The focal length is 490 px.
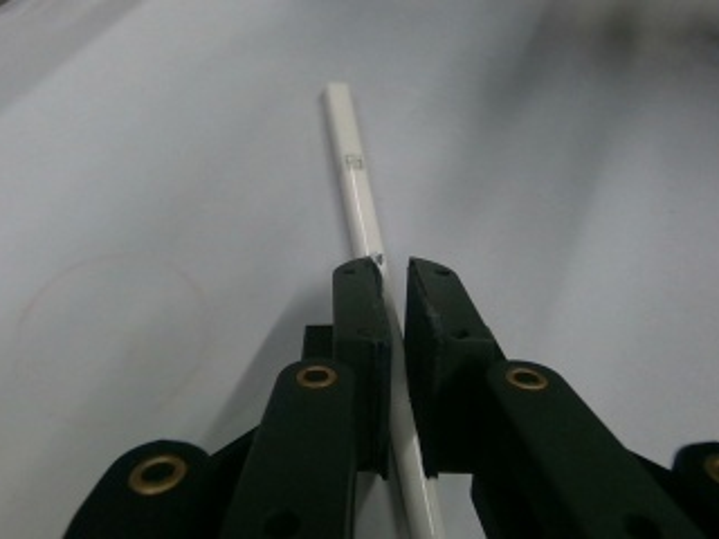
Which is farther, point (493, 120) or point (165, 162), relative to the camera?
point (493, 120)

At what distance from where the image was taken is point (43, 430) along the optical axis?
9.5 cm

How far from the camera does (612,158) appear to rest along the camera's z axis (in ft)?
0.50

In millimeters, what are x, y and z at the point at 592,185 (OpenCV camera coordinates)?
(70, -25, 147)

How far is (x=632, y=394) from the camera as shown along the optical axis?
118mm

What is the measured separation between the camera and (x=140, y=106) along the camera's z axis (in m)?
0.14

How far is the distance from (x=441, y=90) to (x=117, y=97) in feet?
0.32

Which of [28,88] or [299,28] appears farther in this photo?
[299,28]

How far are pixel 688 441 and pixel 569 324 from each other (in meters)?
0.04

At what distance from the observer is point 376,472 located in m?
0.09

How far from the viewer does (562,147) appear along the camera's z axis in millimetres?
153

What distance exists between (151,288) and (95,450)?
0.04m

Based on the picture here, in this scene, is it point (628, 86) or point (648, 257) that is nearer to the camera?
point (648, 257)

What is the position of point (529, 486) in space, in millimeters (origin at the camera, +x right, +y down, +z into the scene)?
(19, 24, 55)

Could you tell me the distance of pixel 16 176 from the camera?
12.0cm

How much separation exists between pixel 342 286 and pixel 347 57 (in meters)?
0.10

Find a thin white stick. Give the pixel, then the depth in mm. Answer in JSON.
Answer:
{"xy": [356, 169], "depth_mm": 136}

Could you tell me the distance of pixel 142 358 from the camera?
10.4cm
